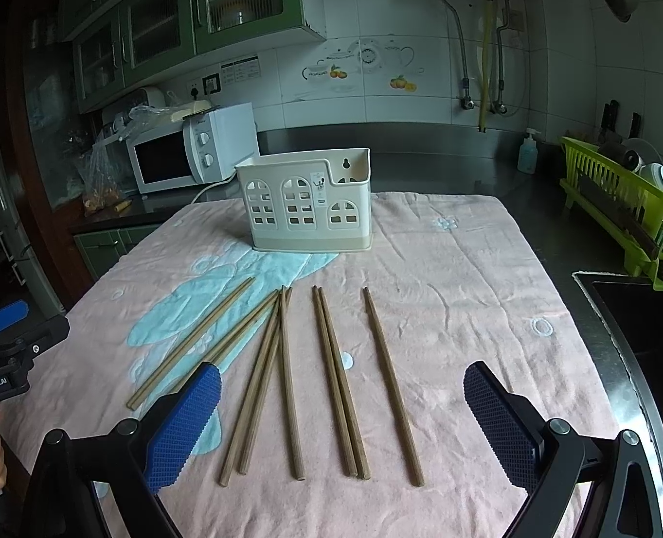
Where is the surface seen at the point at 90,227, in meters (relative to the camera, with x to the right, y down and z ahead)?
(-1.009, -0.184, 0.944)

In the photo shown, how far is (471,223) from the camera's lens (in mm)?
502

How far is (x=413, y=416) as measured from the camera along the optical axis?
225 millimetres

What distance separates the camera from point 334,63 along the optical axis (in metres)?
0.960

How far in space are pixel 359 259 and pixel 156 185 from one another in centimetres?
95.7

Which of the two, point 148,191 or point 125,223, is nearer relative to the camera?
point 125,223

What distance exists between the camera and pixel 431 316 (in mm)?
323

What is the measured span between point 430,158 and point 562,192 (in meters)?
0.489

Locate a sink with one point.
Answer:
(657,329)

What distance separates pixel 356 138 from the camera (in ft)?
3.626

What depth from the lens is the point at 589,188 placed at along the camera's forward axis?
0.462 meters

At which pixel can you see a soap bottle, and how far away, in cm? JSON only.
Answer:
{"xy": [528, 152], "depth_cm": 82.1}

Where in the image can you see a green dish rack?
(642,213)

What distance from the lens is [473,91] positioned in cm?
90.0

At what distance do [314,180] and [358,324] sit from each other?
205mm

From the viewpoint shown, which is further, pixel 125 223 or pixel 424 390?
pixel 125 223

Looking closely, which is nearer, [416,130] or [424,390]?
[424,390]

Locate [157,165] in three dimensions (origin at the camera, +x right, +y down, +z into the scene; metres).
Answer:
(-0.652, -0.392, 0.942)

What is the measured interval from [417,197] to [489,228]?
0.185 m

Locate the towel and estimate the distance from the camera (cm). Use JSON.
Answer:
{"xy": [462, 290], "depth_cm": 35.1}

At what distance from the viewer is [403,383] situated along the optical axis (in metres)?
0.255
